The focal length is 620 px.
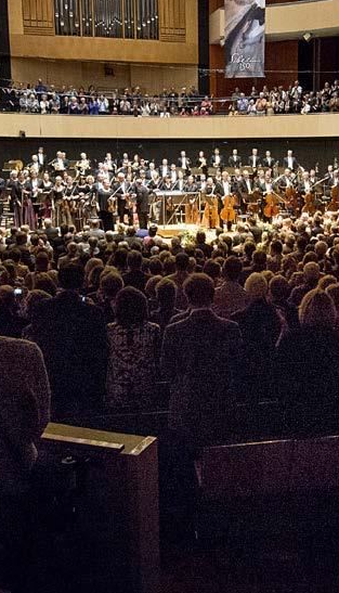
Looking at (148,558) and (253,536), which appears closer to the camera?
(148,558)

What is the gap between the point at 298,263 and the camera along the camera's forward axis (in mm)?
6022

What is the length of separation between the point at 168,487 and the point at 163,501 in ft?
0.26

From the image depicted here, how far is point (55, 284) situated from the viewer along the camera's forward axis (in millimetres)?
5080

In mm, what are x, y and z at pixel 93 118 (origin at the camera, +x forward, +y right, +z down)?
(19971, -2480, -5805)

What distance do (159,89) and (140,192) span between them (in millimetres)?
11308

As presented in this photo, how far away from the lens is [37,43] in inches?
851

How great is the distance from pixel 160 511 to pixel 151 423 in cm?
48

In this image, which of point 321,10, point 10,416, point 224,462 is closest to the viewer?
point 10,416

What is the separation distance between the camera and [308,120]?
20044 millimetres

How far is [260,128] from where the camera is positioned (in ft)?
67.9

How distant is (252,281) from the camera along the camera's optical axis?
14.9 ft

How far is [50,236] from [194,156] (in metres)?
13.9

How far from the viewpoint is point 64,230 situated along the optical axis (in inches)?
389

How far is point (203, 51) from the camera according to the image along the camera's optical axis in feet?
77.6

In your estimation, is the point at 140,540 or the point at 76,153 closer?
the point at 140,540

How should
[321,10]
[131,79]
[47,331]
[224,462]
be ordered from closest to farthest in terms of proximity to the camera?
1. [224,462]
2. [47,331]
3. [321,10]
4. [131,79]

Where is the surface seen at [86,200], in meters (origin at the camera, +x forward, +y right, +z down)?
(15.69, -2.12, -2.46)

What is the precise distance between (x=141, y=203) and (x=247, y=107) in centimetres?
820

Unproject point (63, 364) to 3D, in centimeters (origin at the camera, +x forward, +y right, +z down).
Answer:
(400, -68, 43)

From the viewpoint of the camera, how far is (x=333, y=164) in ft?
69.4

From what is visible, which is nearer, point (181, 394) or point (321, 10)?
point (181, 394)

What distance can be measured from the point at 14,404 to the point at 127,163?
1599 centimetres
